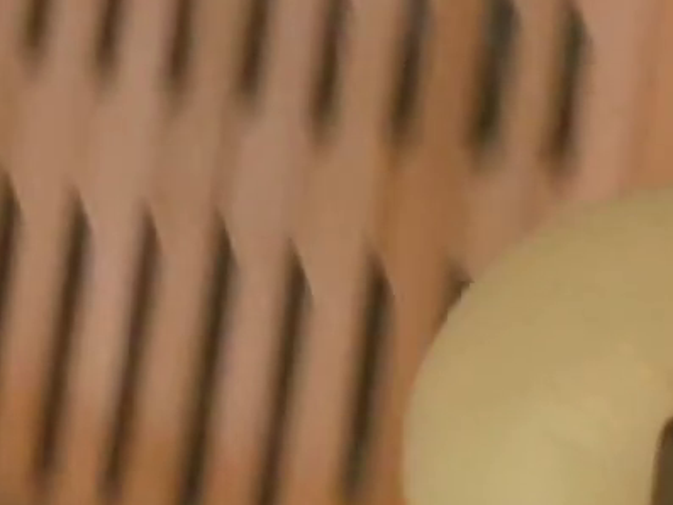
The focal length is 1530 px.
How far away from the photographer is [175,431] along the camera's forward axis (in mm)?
277

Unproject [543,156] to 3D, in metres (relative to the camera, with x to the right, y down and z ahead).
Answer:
(0.035, -0.017, 0.273)

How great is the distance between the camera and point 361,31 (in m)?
0.275

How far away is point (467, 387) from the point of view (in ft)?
0.422

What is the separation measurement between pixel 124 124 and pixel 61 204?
0.061 feet

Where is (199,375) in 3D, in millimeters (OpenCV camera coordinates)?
(-25, 22, 280)

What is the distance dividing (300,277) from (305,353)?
0.014 m

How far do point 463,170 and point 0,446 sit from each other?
3.86 inches

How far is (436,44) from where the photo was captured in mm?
274

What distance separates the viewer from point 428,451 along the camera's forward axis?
0.427 ft

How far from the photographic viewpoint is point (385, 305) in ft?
0.912

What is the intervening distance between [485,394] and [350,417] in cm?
15.2

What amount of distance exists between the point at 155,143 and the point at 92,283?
2.8 cm

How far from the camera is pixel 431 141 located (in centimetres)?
27.4

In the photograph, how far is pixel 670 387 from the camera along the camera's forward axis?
0.120 metres

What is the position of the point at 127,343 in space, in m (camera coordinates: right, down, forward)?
(-0.038, 0.017, 0.278)

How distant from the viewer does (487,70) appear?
0.278 metres
